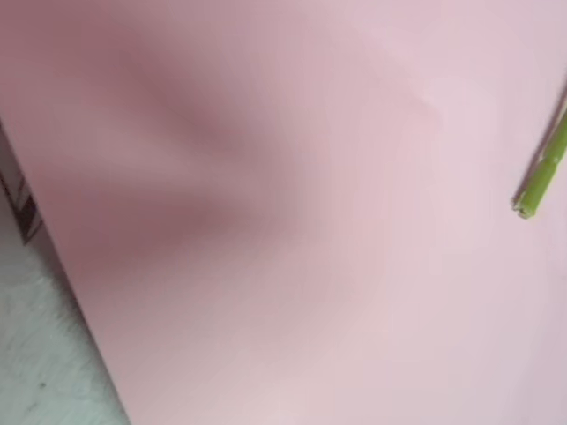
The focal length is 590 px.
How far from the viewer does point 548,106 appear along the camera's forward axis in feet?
0.65

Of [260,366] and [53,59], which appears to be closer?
[53,59]

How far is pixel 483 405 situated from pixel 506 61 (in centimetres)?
12.6

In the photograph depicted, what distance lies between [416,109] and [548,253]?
10.8 cm

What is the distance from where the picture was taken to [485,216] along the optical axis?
19.6cm

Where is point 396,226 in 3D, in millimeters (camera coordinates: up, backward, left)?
(-2, -166, -28)

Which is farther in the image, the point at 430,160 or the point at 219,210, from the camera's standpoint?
the point at 430,160

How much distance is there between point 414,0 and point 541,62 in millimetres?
66

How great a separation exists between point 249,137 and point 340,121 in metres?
0.03

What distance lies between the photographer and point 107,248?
0.11 m

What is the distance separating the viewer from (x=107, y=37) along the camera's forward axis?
0.09 m

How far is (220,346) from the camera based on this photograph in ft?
0.46

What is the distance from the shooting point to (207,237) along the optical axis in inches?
4.93

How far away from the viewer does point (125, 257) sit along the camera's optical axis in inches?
4.45

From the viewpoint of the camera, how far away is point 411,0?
0.454 ft

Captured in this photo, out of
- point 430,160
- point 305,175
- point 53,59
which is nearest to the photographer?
point 53,59

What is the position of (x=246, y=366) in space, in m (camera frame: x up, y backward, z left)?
(-0.034, -0.147, 0.010)

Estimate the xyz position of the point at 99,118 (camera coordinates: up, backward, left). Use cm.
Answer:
(1.5, -9.9, 3.3)

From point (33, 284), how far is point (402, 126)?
0.10m

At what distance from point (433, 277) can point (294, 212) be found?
6.6 cm

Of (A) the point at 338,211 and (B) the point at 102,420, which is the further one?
(A) the point at 338,211

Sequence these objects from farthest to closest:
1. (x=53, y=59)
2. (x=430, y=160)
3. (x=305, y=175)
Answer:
(x=430, y=160)
(x=305, y=175)
(x=53, y=59)

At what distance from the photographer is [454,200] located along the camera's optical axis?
0.596 ft
